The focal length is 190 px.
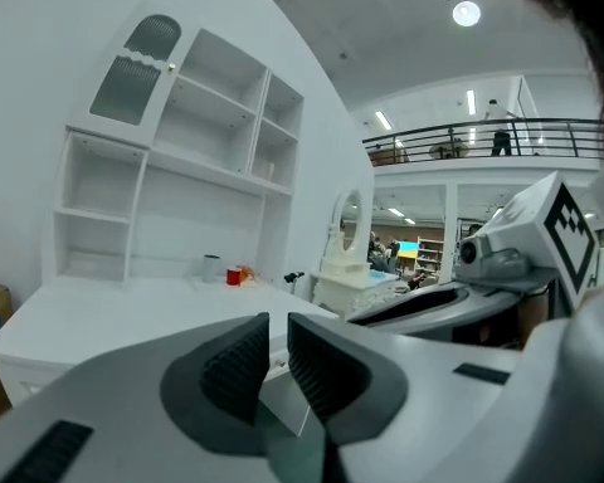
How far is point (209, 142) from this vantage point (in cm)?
82.5

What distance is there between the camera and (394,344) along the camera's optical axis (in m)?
0.075

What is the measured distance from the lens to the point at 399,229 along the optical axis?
6670 mm

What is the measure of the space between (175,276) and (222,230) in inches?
13.31

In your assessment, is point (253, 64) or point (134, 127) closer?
point (134, 127)

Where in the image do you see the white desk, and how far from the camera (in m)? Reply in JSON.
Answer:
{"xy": [112, 318], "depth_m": 0.337}

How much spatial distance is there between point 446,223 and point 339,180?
9.366ft

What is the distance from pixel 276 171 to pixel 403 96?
4917mm

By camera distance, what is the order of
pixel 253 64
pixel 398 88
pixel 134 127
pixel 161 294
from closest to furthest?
pixel 134 127
pixel 161 294
pixel 253 64
pixel 398 88

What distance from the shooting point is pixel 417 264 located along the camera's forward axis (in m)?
6.513

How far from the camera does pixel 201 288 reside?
2.400 feet

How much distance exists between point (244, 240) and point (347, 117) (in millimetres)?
1810

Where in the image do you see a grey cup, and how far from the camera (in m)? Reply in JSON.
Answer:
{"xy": [209, 266], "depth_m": 0.785}

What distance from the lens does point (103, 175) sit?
0.490 metres

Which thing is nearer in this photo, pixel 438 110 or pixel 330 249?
pixel 330 249

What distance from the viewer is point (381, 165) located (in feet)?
13.282

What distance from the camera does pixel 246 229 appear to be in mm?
1083

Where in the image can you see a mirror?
(351, 227)

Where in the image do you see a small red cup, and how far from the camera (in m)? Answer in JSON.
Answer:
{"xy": [234, 276], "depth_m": 0.849}

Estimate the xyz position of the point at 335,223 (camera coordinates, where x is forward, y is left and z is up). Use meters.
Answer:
(1.742, -0.307, 0.164)

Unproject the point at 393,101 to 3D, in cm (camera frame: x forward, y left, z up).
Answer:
(394.8, -245.7, 348.4)
